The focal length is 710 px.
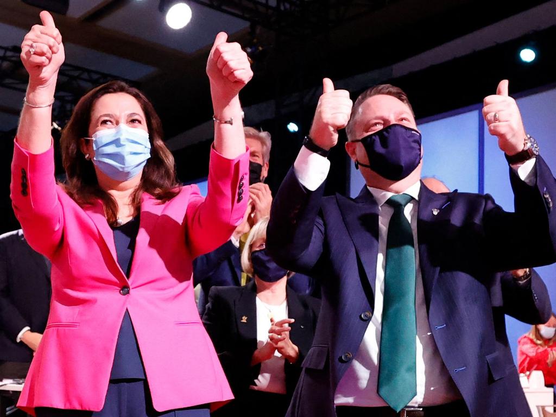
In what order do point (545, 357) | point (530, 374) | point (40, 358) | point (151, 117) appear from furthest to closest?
point (545, 357), point (530, 374), point (151, 117), point (40, 358)

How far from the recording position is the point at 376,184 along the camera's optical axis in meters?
2.06

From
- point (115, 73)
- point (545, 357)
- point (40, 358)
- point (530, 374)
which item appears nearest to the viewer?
point (40, 358)

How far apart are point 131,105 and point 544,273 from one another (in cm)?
527

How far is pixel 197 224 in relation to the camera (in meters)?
1.85

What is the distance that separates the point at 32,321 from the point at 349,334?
8.05 ft

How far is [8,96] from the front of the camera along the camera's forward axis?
10.9 meters

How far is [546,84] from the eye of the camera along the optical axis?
20.6 feet

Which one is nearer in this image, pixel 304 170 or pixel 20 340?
pixel 304 170

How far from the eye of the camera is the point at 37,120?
171 centimetres

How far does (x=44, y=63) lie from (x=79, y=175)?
50 cm

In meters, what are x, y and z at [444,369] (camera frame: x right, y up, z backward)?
(0.42, -0.40, -1.78)

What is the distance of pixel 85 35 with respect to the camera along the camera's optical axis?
888 centimetres

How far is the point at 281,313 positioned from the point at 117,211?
58.7 inches

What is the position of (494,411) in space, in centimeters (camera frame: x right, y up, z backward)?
(53, -50, -174)

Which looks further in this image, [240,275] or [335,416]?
[240,275]

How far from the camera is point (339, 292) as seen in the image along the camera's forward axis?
6.15 feet

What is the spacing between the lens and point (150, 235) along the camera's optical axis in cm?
183

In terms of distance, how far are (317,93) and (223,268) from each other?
5211mm

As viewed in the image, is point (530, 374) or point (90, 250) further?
point (530, 374)

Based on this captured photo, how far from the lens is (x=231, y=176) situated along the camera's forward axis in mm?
1790

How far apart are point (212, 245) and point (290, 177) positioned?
0.89 ft

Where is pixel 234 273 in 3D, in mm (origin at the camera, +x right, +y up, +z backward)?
(-225, -341, -3723)
